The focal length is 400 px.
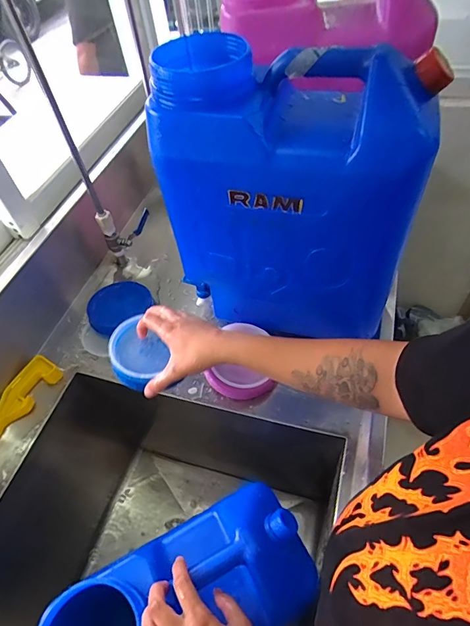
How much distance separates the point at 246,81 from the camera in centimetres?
43.0

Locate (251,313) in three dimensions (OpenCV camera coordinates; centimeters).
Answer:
(2.6, 0.2, 63.4)

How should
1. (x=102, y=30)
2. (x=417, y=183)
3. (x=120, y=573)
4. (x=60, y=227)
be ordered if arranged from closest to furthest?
(x=417, y=183)
(x=120, y=573)
(x=60, y=227)
(x=102, y=30)

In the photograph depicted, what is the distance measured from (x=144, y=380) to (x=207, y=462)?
17.17 inches

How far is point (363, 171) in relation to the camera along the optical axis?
0.396m

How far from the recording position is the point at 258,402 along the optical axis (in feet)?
2.038

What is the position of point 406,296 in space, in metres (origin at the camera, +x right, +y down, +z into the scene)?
(0.584, -0.055, 1.352)

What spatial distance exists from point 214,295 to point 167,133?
10.39 inches

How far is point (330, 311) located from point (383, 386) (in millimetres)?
166

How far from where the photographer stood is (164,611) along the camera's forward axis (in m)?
0.401

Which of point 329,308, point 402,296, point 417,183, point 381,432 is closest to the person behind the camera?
point 417,183

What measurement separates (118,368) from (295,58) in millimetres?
423

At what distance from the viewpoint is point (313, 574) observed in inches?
19.85

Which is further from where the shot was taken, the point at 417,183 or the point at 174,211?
the point at 174,211

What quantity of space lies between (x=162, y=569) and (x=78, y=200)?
62.9 cm

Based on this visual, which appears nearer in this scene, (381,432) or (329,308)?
(329,308)

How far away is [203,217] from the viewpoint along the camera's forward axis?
509 millimetres

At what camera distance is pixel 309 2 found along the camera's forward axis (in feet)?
1.929

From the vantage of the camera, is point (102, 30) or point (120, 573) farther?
point (102, 30)

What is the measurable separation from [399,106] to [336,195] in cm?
9.8

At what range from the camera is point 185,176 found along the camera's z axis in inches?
18.50

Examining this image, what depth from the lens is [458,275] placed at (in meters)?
1.242

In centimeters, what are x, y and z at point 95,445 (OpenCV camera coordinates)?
(-34.5, 32.8, 98.0)
